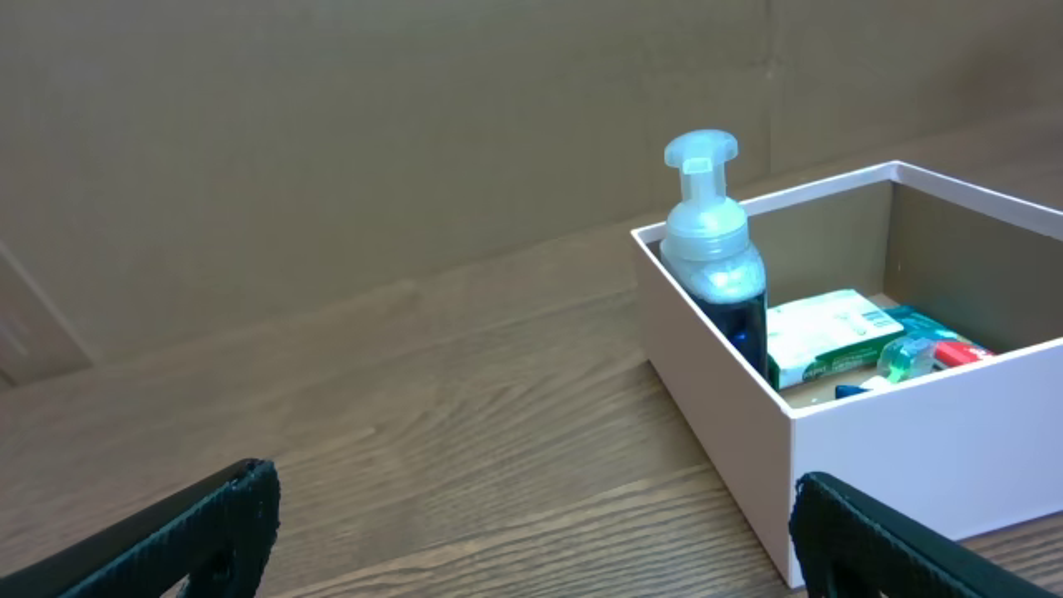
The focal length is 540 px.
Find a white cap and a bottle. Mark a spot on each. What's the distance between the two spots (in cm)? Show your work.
White cap: pixel (706, 218), depth ≈ 27.6 cm
Bottle: pixel (710, 256), depth ≈ 27.8 cm
Gap in the image plane ≈ 1.9 cm
Depth gap = 27.8 − 27.6 = 0.2 cm
Straight-line distance = √(gap in the image plane² + depth gap²) = √(1.9² + 0.2²) = 1.9 cm
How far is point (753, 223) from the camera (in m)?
0.351
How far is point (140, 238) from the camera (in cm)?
53.6
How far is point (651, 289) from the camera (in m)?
0.326
